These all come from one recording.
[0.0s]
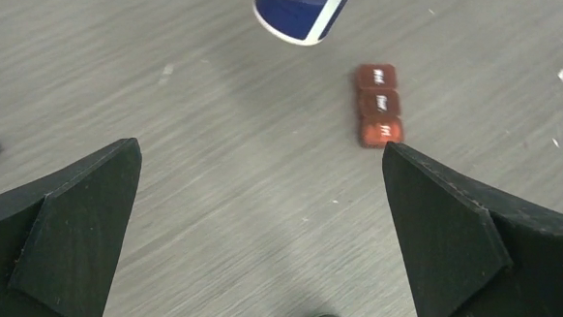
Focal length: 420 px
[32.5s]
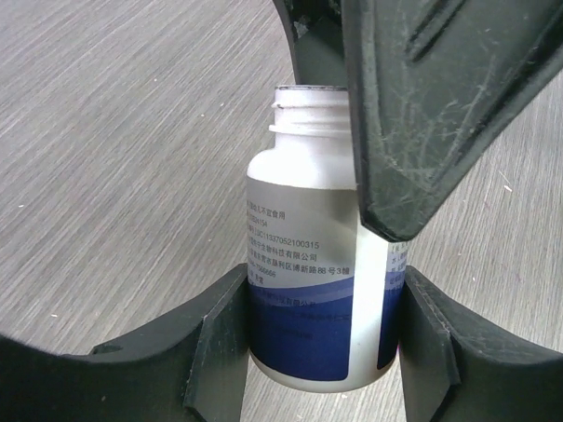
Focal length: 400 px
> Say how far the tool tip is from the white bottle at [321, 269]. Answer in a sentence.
Distance is 44 mm.
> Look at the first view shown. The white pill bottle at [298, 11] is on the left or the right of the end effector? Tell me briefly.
Right, I think.
